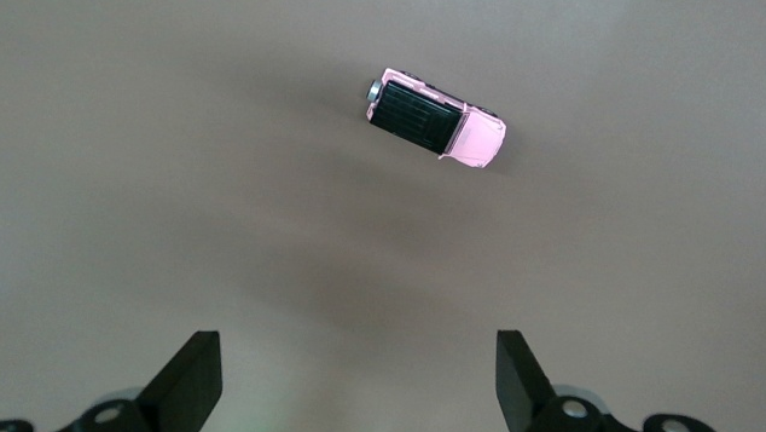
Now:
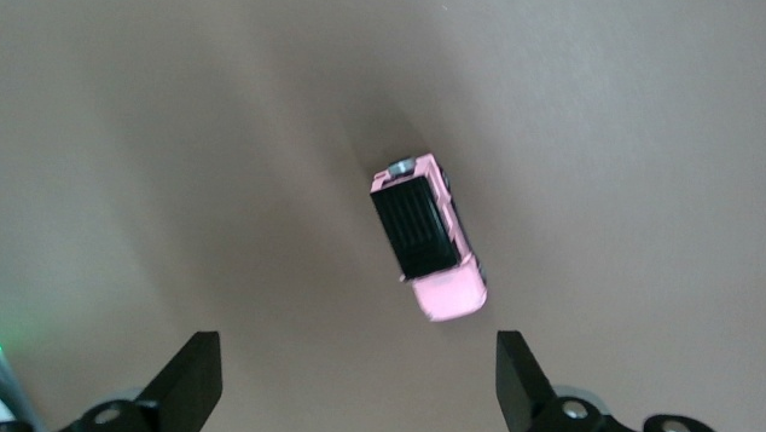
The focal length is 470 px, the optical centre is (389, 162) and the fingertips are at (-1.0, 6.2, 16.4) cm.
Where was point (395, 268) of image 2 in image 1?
[429, 154]
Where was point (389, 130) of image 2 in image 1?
[349, 80]
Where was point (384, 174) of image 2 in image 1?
[370, 107]
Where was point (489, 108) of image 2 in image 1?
[396, 6]
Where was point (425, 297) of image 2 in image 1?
[465, 155]
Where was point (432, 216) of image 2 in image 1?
[417, 100]
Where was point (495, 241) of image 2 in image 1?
[479, 85]
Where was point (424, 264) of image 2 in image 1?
[441, 133]
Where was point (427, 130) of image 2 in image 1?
[371, 57]
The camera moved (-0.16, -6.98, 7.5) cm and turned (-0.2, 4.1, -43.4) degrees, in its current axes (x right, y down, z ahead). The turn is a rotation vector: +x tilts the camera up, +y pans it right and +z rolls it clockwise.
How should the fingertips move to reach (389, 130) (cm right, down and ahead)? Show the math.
In image 1: (349, 80)
Lens distortion: small
With the camera's turn undone = (349, 80) rotated by (0.2, -4.1, 43.4) degrees = (386, 61)
Parallax in y = 61 - 130 = -69 px
Pixels from centre = 61 - 162 = -101 px
Depth = (focal length * move down - pixels from centre * move ahead) / parallax = (470 * (-6.98) - (-101) * 7.5) / (-69) = (-3280.6 - (-757.5)) / (-69) = -2523.1 / (-69) = 36.6 cm
Right of the camera = (x - centre x) * depth / focal length = (389 - 389) * 36.6 / 470 = 0.0 cm
Down from the camera = (y - centre y) * depth / focal length = (130 - 162) * 36.6 / 470 = -2.5 cm
From the fingertips = (right, down, depth) - fingertips = (0.0, -2.5, 36.6) - (-1.0, 6.2, 16.4) = (1.0, -8.7, 20.2) cm
Between the fingers? no
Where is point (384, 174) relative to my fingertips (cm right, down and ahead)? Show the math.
In image 1: (370, 107)
Lens distortion: small
With the camera's turn undone = (370, 107) rotated by (0.2, -4.1, 43.4) degrees = (383, 95)
Parallax in y = 95 - 174 = -79 px
Pixels from centre = 95 - 162 = -67 px
Depth = (focal length * move down - pixels from centre * move ahead) / parallax = (470 * (-6.98) - (-67) * 7.5) / (-79) = (-3280.6 - (-502.5)) / (-79) = -2778.1 / (-79) = 35.2 cm
Right of the camera = (x - centre x) * depth / focal length = (384 - 389) * 35.2 / 470 = -0.4 cm
Down from the camera = (y - centre y) * depth / focal length = (174 - 162) * 35.2 / 470 = 0.9 cm
From the fingertips = (right, down, depth) - fingertips = (-0.4, 0.9, 35.2) - (-1.0, 6.2, 16.4) = (0.6, -5.3, 18.8) cm
Between the fingers? no
